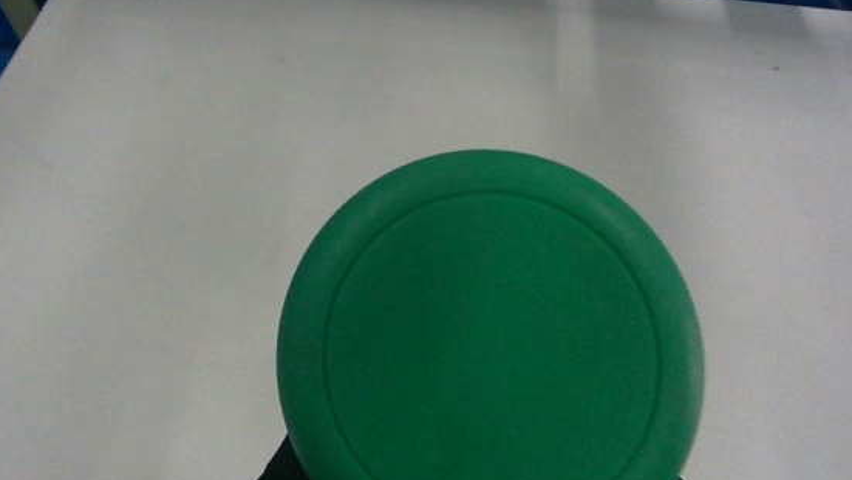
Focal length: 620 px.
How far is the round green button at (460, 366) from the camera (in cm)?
6.3
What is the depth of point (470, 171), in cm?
6.5
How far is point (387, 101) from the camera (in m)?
0.374
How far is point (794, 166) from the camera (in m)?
0.365
